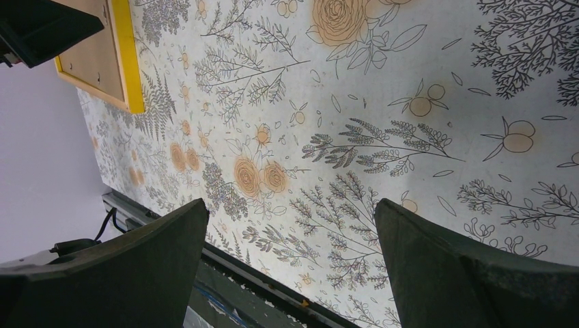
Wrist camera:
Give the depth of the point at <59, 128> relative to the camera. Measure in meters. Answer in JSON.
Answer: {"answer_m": 0.699}
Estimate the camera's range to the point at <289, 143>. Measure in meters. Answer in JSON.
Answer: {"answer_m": 0.237}
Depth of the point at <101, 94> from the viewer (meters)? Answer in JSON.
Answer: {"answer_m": 0.496}
